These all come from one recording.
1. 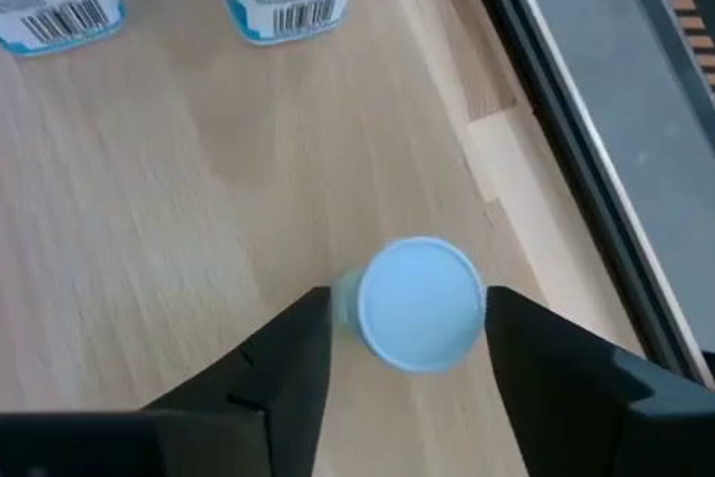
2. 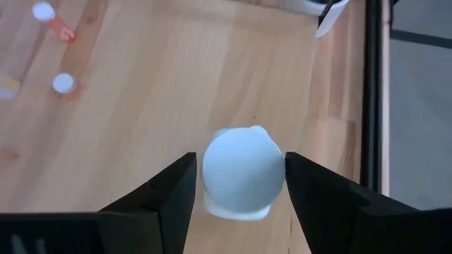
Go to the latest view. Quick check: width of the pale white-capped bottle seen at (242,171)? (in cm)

3.7

